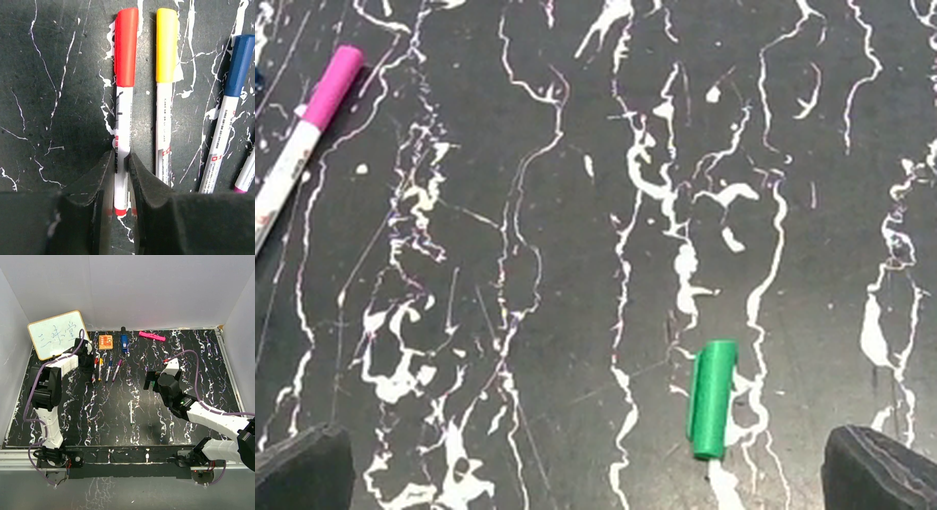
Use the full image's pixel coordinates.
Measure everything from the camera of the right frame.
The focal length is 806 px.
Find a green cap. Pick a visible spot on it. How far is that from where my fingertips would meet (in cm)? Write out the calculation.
Where the fingertips would meet: pixel (586, 441), depth ≈ 14.9 cm
Green cap: pixel (713, 398), depth ≈ 28.0 cm
Forward = object depth - fingertip depth = 28.0 - 14.9 = 13.1 cm
Right of the fingertips ≈ 3.7 cm
Down from the fingertips ≈ 0.0 cm
Total distance = sqrt(forward^2 + right^2 + down^2) = sqrt(13.1^2 + 3.7^2 + 0.0^2) = 13.6 cm
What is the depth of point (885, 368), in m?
0.284
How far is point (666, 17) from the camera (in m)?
0.350
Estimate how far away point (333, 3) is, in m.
0.386
